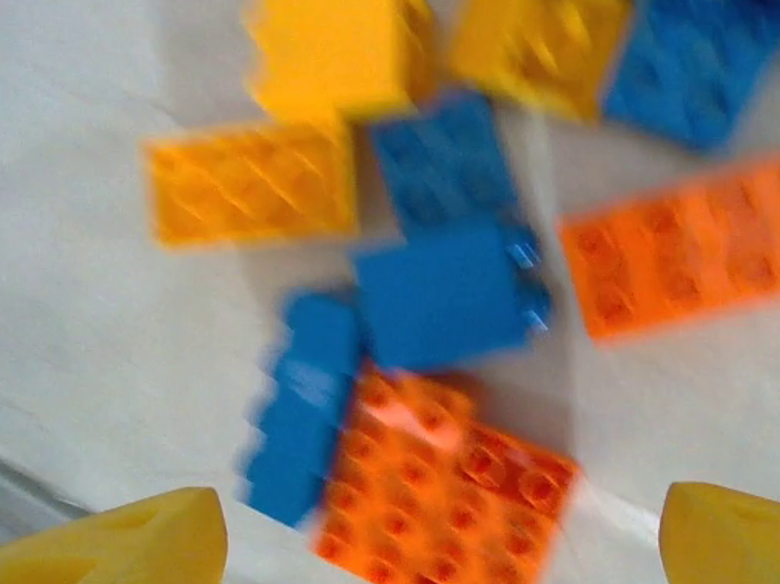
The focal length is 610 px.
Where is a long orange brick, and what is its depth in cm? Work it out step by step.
Pixel: (716, 239)
Endpoints: (696, 179), (734, 307)
Size in pixels = sqrt((734 - 696)**2 + (307 - 179)**2) = 134 px
Real size ~ 3.1 cm
Depth = focal length * real size / size in pixels = 610 * 3.1 / 134 = 14.1 cm
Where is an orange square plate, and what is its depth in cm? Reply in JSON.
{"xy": [440, 507], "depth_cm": 16.4}
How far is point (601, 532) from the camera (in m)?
0.172
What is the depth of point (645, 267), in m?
0.144
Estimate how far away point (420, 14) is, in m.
0.157
